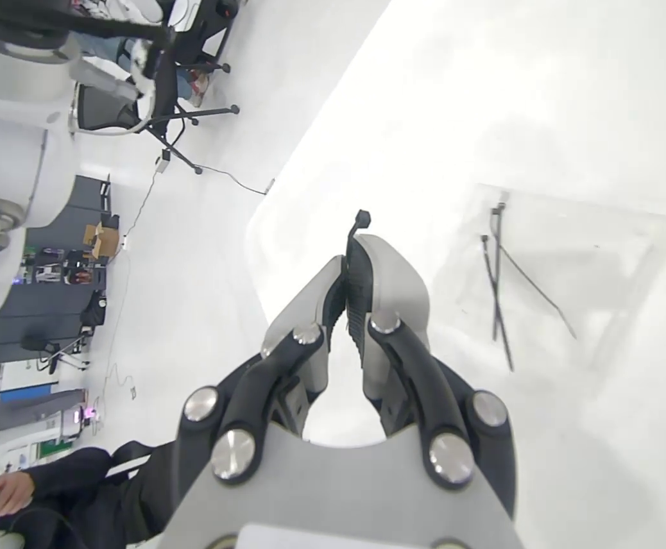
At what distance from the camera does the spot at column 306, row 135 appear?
Roughly 35.0 cm.
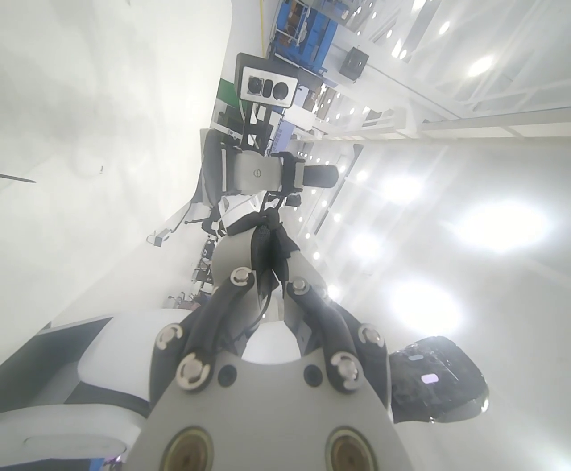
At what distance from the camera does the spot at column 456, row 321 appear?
Roughly 323.2 cm.
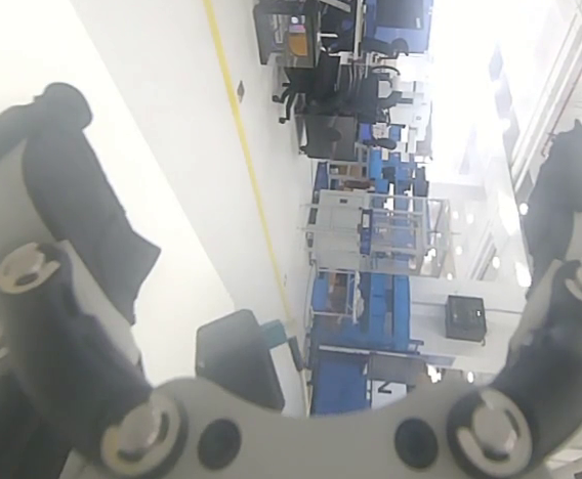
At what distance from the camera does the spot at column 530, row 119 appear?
Roughly 610.1 cm.
